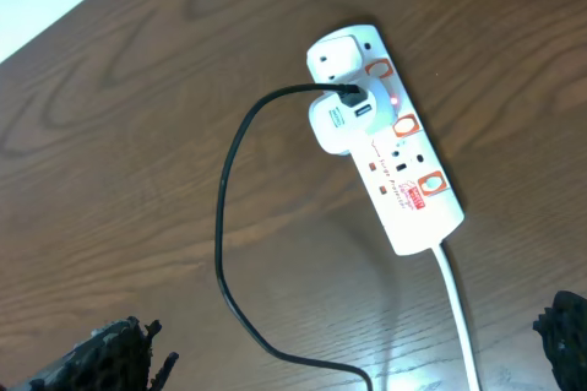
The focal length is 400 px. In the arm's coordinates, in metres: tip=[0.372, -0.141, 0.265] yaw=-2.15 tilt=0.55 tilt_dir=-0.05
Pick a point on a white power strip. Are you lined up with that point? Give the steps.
White power strip: at (419, 218)
Going straight down, the gripper lands at: (421, 246)
Gap right in the image ≈ -0.001 m
Gap up in the image ≈ 0.024 m
Image right, in the arm's axes = (cos(yaw), sin(yaw)) = (cos(-2.15), sin(-2.15)) = (-0.547, -0.837)
Image up, in the arm's axes = (-sin(yaw), cos(yaw)) = (0.837, -0.547)
Move = gap right × image right + gap up × image up = -0.001 × (-0.547, -0.837) + 0.024 × (0.837, -0.547) = (0.021, -0.012) m
Target = tip + move = (0.372, -0.141) + (0.021, -0.012) = (0.393, -0.153) m
Distance to move = √(0.021² + (-0.012)²) = 0.024 m
Lined up (within 0.02 m)? 0.024 ≥ 0.02, so no
